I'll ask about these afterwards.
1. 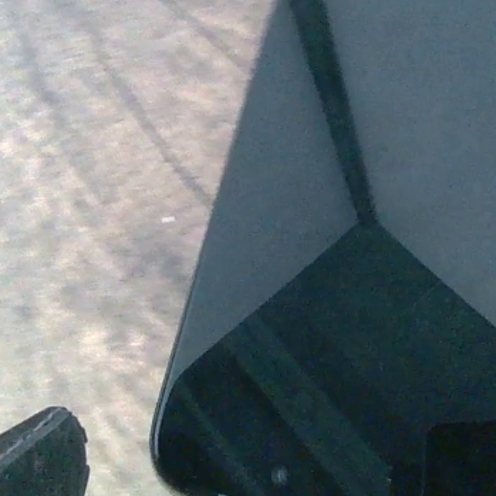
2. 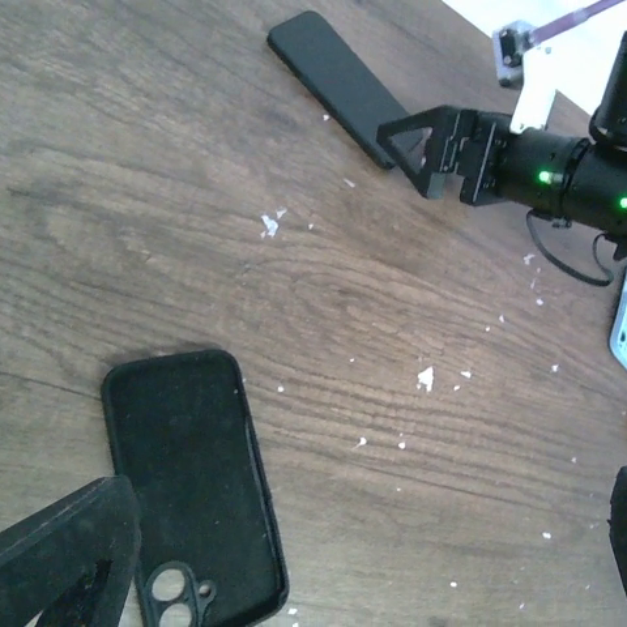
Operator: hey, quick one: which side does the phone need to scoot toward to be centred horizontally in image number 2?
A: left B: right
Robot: B
